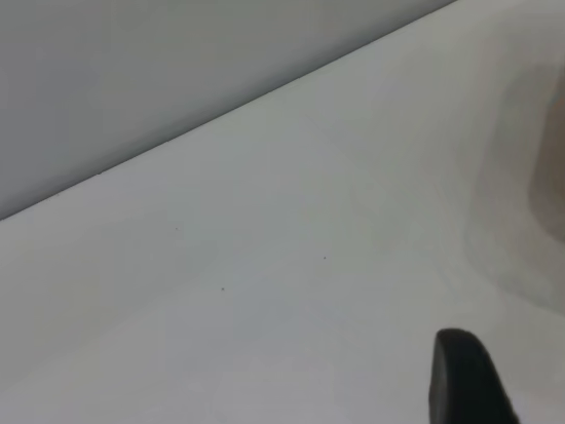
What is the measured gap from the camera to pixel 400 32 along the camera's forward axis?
22.56 inches

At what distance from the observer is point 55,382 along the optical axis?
41.2cm

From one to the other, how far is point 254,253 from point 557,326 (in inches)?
8.38

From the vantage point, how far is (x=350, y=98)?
1.748 feet

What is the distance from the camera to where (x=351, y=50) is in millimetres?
589

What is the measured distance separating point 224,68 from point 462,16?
0.756ft

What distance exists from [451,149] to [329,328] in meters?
0.18

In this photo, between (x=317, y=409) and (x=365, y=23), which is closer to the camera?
(x=317, y=409)

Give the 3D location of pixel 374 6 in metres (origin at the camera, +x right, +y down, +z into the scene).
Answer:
(0.082, -0.182, 0.564)

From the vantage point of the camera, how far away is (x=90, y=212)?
478 mm

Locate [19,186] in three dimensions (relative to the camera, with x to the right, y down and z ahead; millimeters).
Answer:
(-201, -19, 493)

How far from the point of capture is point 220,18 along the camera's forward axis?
474 mm

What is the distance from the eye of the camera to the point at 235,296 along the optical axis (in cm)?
43.9

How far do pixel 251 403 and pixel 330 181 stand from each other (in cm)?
18.3

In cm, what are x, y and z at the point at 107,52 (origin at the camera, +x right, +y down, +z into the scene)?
(-11.9, -10.8, 44.0)

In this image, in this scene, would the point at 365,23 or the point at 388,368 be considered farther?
the point at 365,23

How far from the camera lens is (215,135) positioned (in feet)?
1.68

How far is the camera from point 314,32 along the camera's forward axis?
0.55 metres

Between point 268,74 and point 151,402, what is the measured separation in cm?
29.5

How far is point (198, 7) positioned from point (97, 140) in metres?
0.13
